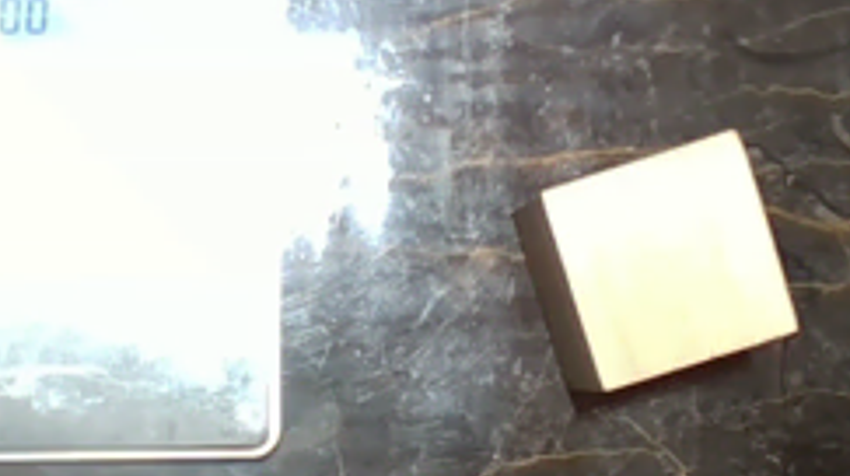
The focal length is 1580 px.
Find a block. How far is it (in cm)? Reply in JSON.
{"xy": [648, 243], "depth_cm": 37.2}
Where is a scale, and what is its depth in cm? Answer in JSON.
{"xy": [103, 169], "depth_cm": 41.2}
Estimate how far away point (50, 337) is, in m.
0.411
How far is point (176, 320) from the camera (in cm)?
41.1
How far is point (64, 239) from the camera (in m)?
0.411
